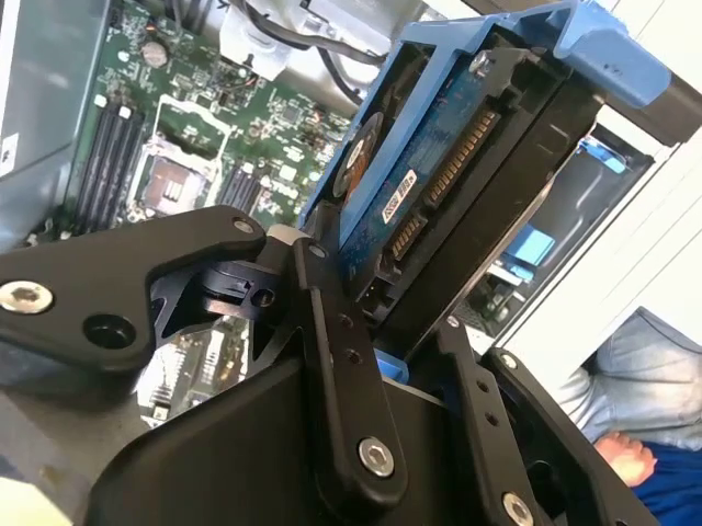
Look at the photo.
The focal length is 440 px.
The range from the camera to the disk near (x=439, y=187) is 4.1 in.
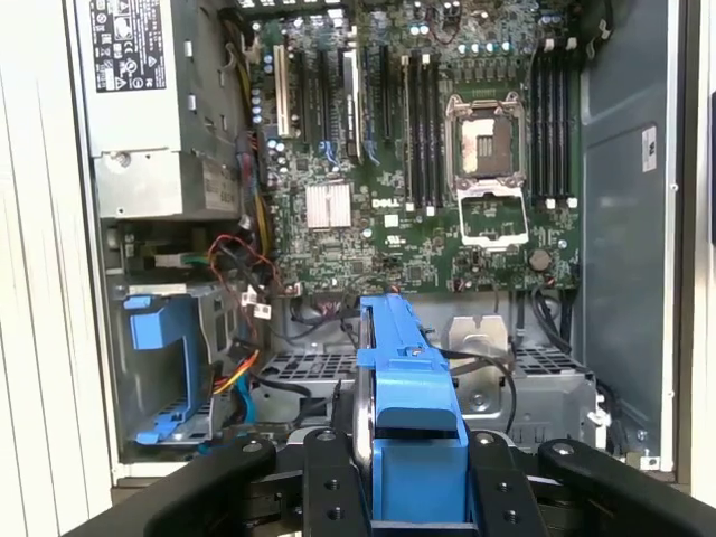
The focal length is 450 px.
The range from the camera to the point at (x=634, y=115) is 13.6 in.
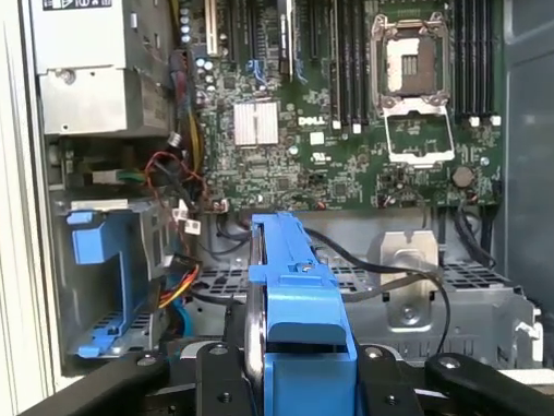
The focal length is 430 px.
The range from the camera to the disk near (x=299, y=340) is 4.0 in.
